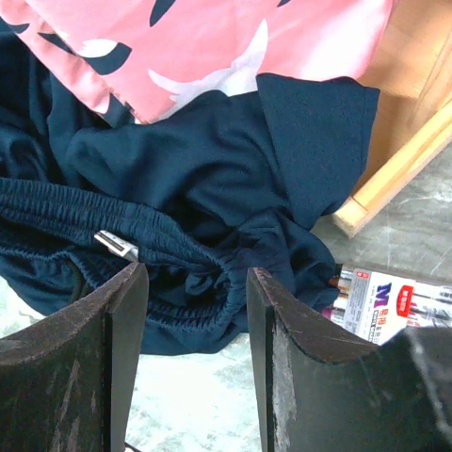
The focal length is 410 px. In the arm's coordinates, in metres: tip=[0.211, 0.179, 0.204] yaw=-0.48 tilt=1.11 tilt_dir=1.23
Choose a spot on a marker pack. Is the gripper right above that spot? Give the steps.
Marker pack: pixel (418, 306)
Going straight down, the gripper lands at: (273, 298)
Error right in the image: about 0.106 m
Error up in the image: about -0.008 m
Image right, in the arm's axes = (cos(yaw), sin(yaw)) = (cos(-0.48), sin(-0.48)) = (0.887, -0.462)
Image up, in the arm's axes = (-sin(yaw), cos(yaw)) = (0.462, 0.887)
Move = error right * image right + error up * image up = 0.106 * (0.887, -0.462) + (-0.008) * (0.462, 0.887) = (0.090, -0.056) m
New position = tip + move = (0.211, 0.179) + (0.090, -0.056) = (0.301, 0.123) m
Length of the move = sqrt(0.090^2 + (-0.056)^2) = 0.106 m
Lined up (within 0.02 m)? 0.106 >= 0.02, so no
